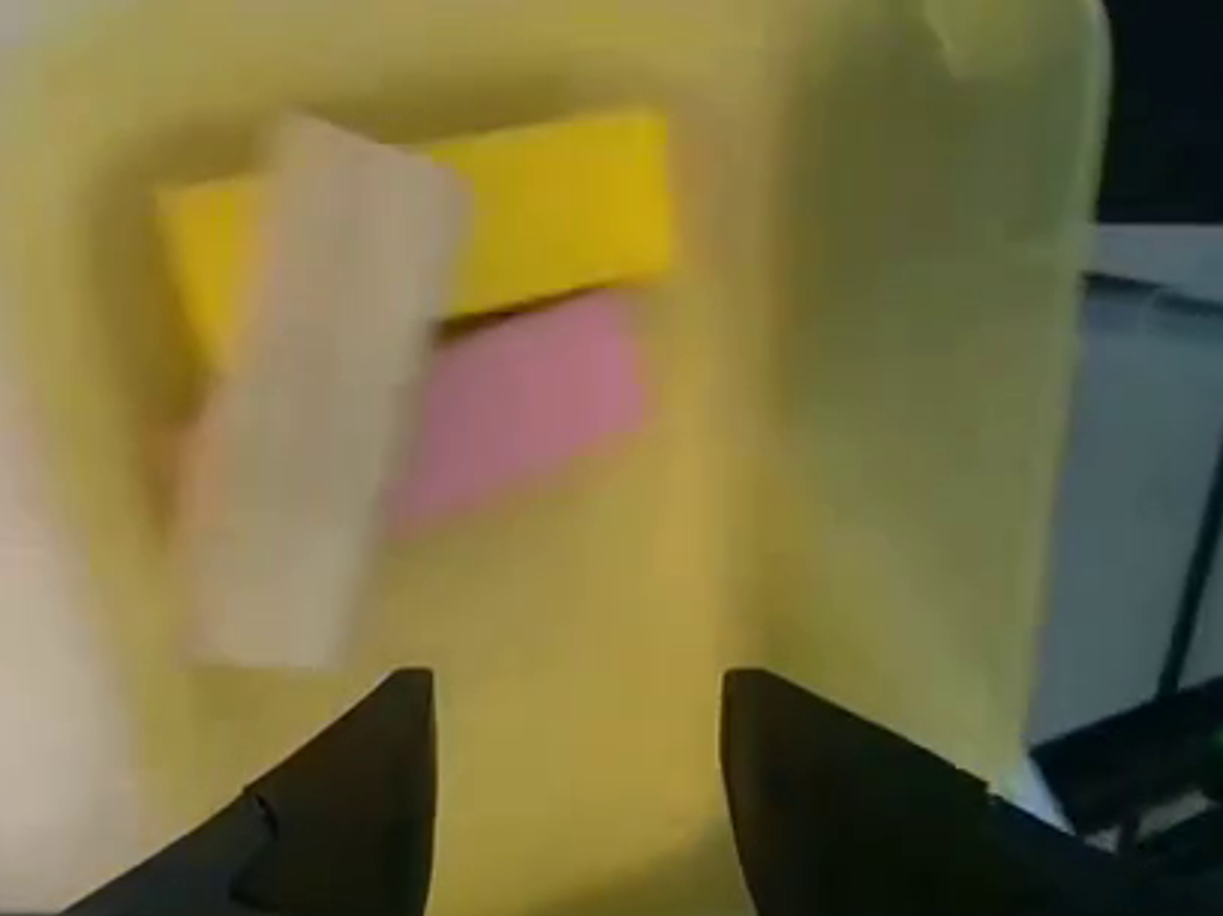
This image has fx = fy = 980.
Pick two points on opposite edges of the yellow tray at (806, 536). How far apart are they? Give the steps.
Physical span: about 14.3 cm
Opposite edges: (85, 537), (1044, 537)
Apparent span = 1044 - 85 = 959 px
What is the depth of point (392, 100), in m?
0.14
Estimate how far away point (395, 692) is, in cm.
9.6
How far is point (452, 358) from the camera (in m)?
0.15
